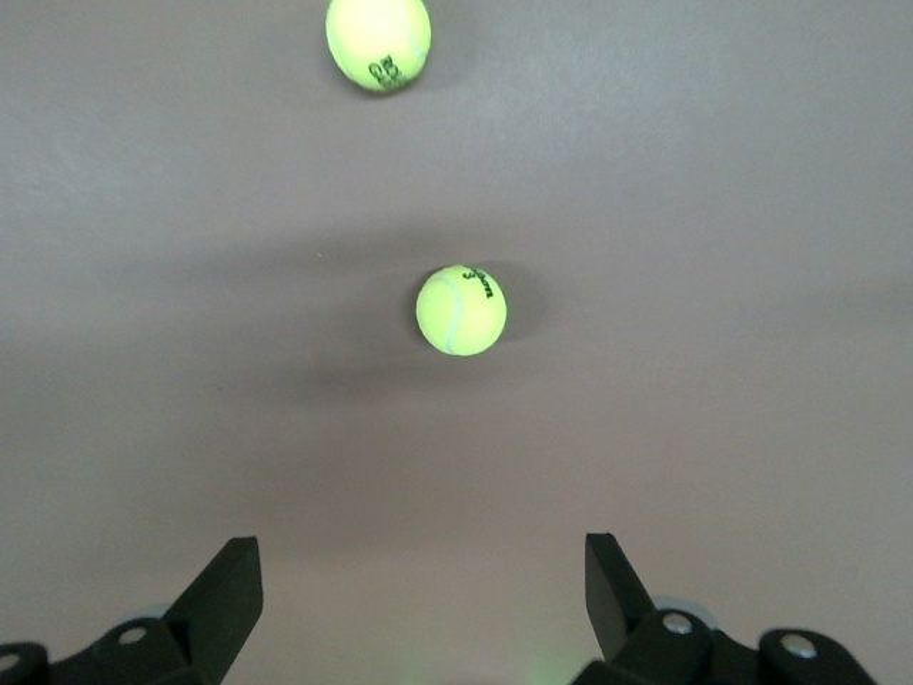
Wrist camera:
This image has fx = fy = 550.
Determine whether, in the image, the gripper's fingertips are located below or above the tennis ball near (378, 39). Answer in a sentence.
The gripper's fingertips appear below the tennis ball near (378, 39) in the image.
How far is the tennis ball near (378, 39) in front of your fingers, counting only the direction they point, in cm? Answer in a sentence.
In the pointing direction, the distance still to close between the jaws and the tennis ball near (378, 39) is 19.7 cm.
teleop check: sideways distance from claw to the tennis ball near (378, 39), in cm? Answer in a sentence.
With respect to the gripper tips, the lateral displacement of the tennis ball near (378, 39) is 3.7 cm to the left.
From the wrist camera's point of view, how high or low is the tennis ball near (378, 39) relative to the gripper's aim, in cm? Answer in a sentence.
To line the gripper up with the tennis ball near (378, 39) in its own frame, it must move 22.4 cm up.
